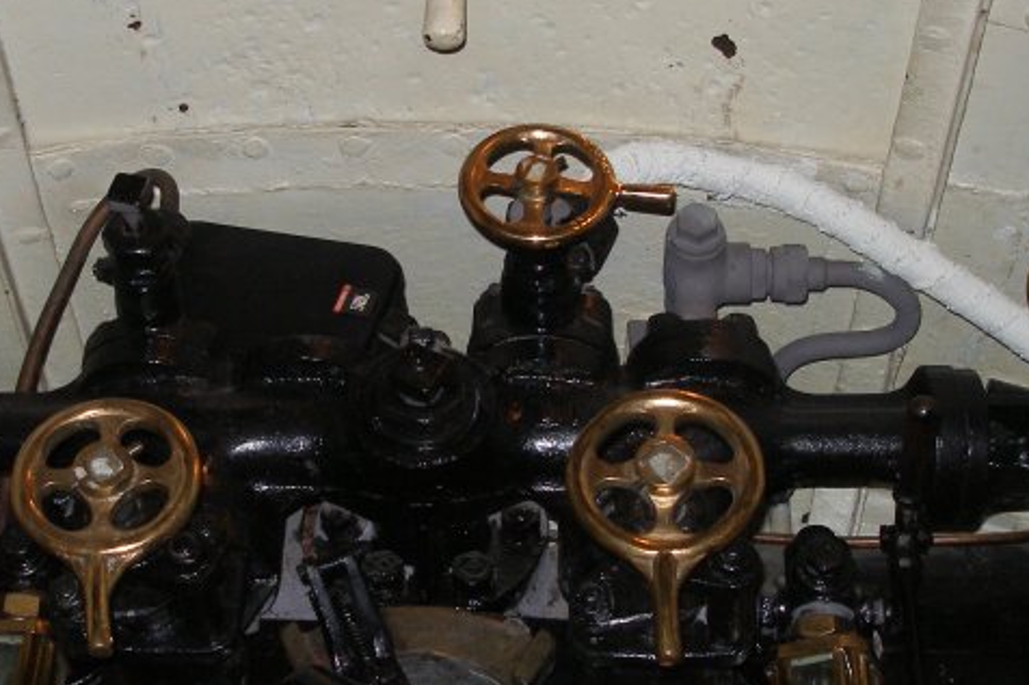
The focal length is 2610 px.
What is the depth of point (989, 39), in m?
1.961
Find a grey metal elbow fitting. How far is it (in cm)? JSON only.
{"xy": [729, 269], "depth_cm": 202.5}
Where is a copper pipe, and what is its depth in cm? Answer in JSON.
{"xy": [960, 536], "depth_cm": 188.9}
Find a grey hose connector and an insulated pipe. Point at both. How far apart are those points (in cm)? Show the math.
Grey hose connector: at (857, 338), depth ≈ 211.4 cm
Insulated pipe: at (839, 227), depth ≈ 206.9 cm
Gap across the image ≈ 9.0 cm
Depth gap = 211.4 - 206.9 = 4.5 cm
Total distance = sqrt(gap across the image^2 + depth gap^2) = sqrt(9.0^2 + 4.5^2) = 10.1 cm
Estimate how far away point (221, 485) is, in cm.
173.5
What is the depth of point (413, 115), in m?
2.167
